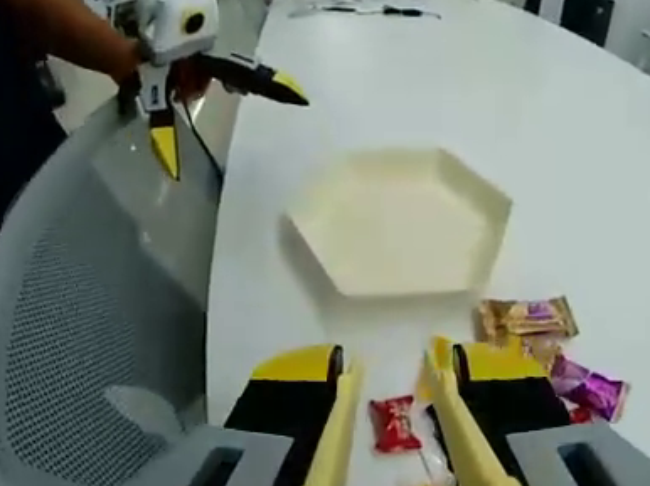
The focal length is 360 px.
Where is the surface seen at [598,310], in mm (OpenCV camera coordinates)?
(246, 74, 255)

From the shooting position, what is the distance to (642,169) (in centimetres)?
38.0

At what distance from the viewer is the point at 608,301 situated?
258 mm

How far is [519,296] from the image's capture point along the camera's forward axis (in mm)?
283

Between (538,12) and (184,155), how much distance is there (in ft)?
11.72

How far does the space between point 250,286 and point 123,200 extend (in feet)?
0.52

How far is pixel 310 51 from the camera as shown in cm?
76.6

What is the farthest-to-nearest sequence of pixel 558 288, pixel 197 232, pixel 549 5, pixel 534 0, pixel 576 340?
pixel 534 0 → pixel 549 5 → pixel 197 232 → pixel 558 288 → pixel 576 340

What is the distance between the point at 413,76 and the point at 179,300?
0.58 metres

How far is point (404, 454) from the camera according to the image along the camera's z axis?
211 millimetres

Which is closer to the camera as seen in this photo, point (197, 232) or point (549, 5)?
point (197, 232)

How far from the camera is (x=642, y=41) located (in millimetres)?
1534

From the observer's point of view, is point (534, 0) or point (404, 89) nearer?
point (404, 89)

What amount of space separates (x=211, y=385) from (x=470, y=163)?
38.6 cm

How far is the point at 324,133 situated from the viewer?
49.2 cm

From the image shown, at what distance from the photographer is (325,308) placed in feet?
0.99

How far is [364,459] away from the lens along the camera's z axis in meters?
0.21

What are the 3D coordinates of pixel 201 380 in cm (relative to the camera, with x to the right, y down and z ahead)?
(-11.5, 12.5, 29.0)

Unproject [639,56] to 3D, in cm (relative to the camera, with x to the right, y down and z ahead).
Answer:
(235.6, -138.0, 163.0)

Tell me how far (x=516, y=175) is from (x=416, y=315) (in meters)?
0.24

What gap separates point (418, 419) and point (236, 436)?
0.20m

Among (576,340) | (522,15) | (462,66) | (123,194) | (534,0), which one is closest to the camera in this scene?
(576,340)

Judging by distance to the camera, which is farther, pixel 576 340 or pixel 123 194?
pixel 123 194
